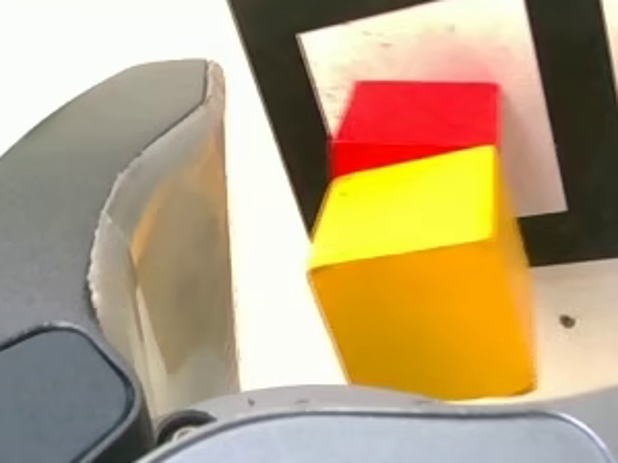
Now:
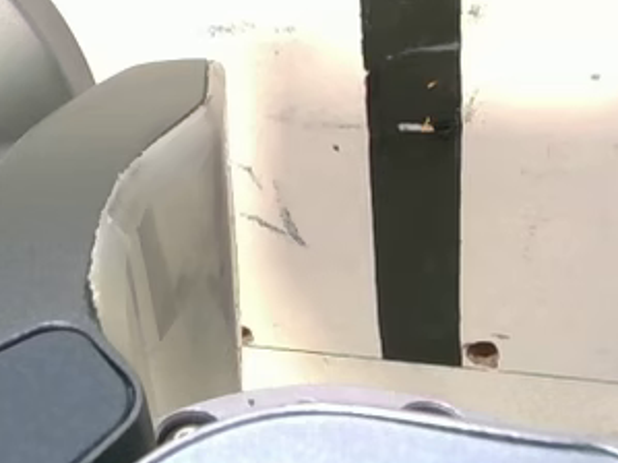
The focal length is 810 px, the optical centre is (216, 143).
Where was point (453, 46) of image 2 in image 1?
out of view
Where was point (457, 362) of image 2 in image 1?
out of view
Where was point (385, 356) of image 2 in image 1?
out of view
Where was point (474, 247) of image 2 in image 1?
out of view
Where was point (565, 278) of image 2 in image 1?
out of view
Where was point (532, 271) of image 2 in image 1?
out of view
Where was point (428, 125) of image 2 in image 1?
out of view
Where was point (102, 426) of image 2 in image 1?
on the gripper
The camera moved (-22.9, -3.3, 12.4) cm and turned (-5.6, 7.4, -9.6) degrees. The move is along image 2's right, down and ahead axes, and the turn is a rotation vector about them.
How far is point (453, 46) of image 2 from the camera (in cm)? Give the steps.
Match in image 1: out of view, so can't triangulate
Depth ≈ 16.6 cm
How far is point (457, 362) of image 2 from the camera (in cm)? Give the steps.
Match in image 1: out of view, so can't triangulate
Depth ≈ 20.6 cm
